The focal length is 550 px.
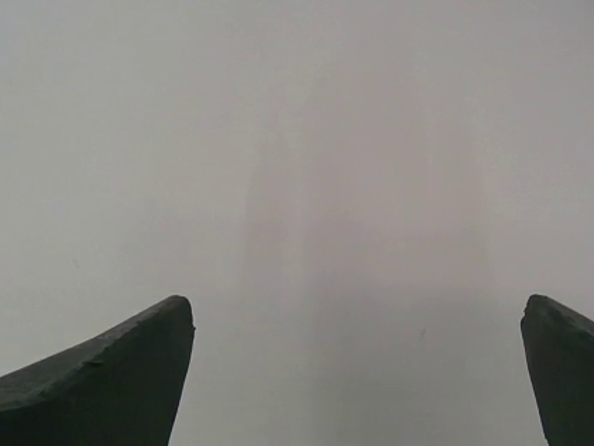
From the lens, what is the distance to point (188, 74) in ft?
1.472

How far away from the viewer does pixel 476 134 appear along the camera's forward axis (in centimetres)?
42.0

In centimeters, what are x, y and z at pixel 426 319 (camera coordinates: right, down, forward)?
(7.8, 5.8, 32.2)

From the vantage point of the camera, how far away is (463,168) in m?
0.397

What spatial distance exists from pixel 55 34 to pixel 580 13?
48.9 cm

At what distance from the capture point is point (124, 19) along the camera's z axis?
0.488 m

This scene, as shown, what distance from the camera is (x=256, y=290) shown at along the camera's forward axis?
13.07 inches

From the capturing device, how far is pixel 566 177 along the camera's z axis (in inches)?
15.59

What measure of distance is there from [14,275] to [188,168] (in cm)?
12.3

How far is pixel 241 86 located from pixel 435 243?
199 millimetres

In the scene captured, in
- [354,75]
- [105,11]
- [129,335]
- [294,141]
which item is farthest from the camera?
[105,11]

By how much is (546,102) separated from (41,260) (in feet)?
1.299

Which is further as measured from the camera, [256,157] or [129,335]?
[256,157]

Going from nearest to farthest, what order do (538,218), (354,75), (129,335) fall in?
(129,335), (538,218), (354,75)

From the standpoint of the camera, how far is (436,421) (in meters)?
0.285

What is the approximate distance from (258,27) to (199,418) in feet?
1.116

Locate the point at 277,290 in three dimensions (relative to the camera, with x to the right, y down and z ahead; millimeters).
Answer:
(-11, 40, 332)

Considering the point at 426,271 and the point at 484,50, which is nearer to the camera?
the point at 426,271

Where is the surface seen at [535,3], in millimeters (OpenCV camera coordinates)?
(243, -225, 543)

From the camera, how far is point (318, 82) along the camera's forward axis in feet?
1.476

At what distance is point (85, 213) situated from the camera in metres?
0.363

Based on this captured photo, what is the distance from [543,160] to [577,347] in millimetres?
338

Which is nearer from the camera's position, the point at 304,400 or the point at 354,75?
the point at 304,400
